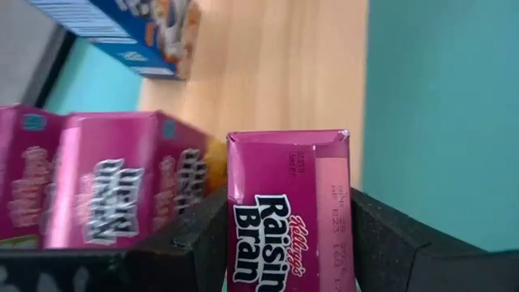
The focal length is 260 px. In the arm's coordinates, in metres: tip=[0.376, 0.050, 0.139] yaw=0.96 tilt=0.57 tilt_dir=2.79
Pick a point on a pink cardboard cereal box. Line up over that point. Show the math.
Pink cardboard cereal box: pixel (290, 254)
Where the gripper would land: (286, 194)
Offset right in the picture ≈ 0.004 m
Offset up in the picture ≈ -0.019 m
Picture right, in the arm's axes = (cos(yaw), sin(yaw)) = (cos(0.96), sin(0.96)) = (0.574, 0.819)
Picture up, in the arm's axes = (-sin(yaw), cos(yaw)) = (-0.819, 0.574)
Move = offset right × picture right + offset up × picture up = 0.004 × (0.574, 0.819) + (-0.019) × (-0.819, 0.574) = (0.018, -0.008) m
Goal = tip + move = (0.376, 0.050) + (0.018, -0.008) = (0.394, 0.042) m
Length of the move = √(0.018² + (-0.008)²) = 0.01970 m
Already lined up (within 0.02 m)? 0.01970 < 0.02, so yes
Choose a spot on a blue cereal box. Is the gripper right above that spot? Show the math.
Blue cereal box: pixel (143, 31)
Where the gripper would land: (286, 194)
Offset right in the picture ≈ -0.090 m
Offset up in the picture ≈ 0.104 m
Picture right, in the arm's axes = (cos(yaw), sin(yaw)) = (cos(0.96), sin(0.96)) = (0.574, 0.819)
Picture up, in the arm's axes = (-sin(yaw), cos(yaw)) = (-0.819, 0.574)
Move = offset right × picture right + offset up × picture up = -0.090 × (0.574, 0.819) + 0.104 × (-0.819, 0.574) = (-0.137, -0.014) m
Goal = tip + move = (0.376, 0.050) + (-0.137, -0.014) = (0.239, 0.036) m
Length of the move = √((-0.137)² + (-0.014)²) = 0.138 m
Lined up (within 0.02 m)? 0.138 ≥ 0.02, so no
